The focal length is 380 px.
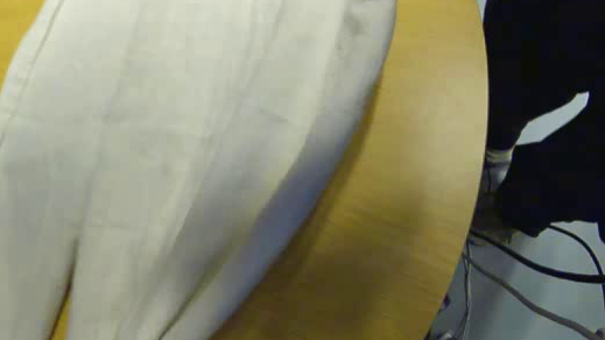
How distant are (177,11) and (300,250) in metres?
0.212

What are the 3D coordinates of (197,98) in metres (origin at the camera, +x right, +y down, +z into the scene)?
(-0.063, -0.051, 0.224)

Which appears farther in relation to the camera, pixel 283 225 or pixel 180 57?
pixel 180 57

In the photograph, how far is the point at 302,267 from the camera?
0.612ft

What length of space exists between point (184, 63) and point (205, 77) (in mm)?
24

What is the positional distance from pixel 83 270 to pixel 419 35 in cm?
27.4

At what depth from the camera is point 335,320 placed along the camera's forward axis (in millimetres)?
176

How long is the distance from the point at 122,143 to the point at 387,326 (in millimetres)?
206

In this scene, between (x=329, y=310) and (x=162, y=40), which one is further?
(x=162, y=40)

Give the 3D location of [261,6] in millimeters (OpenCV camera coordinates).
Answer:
(-16, -122, 229)

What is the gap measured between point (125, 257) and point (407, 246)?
16.3cm

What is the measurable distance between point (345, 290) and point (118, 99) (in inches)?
8.23

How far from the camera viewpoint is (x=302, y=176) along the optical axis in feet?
0.586

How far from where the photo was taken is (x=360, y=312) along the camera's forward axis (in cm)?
17.5

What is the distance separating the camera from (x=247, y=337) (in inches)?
7.04

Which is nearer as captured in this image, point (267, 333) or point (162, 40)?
point (267, 333)

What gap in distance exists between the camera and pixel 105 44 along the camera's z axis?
10.53 inches

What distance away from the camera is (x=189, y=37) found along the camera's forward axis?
0.241m

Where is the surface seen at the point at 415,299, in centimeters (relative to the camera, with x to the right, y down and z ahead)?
(6.2, 6.7, 17.2)

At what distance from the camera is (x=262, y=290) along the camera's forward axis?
186 mm

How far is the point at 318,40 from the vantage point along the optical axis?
20.3 cm
